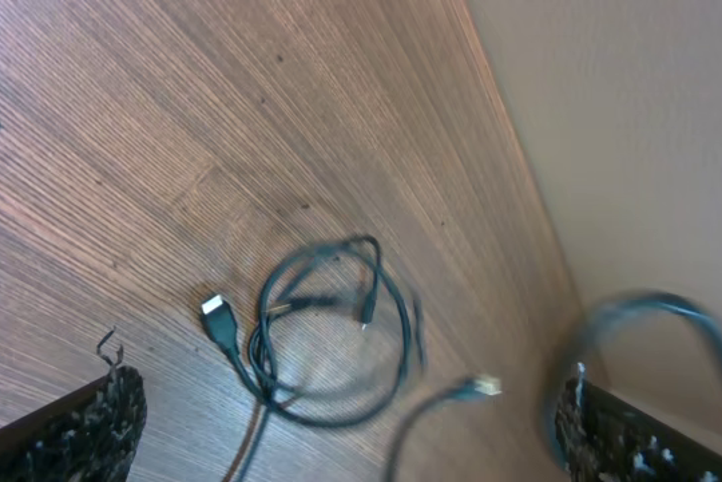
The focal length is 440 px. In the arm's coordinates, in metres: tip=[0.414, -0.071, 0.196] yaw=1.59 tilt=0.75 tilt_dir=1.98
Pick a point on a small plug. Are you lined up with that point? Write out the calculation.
Small plug: pixel (218, 319)
Spot straight below the gripper: (120, 245)
Error right in the picture ≈ 0.056 m
Error up in the picture ≈ -0.059 m
Picture right, in the arm's axes = (cos(yaw), sin(yaw)) = (cos(1.59), sin(1.59)) = (-0.019, 1.000)
Picture up, in the arm's axes = (-sin(yaw), cos(yaw)) = (-1.000, -0.019)
Move = error right × picture right + error up × picture up = 0.056 × (-0.019, 1.000) + (-0.059) × (-1.000, -0.019) = (0.058, 0.057) m
Target = tip + move = (0.414, -0.071) + (0.058, 0.057) = (0.472, -0.014) m
Distance to move = √(0.058² + 0.057²) = 0.081 m
Lined up (within 0.02 m)? 0.081 ≥ 0.02, so no
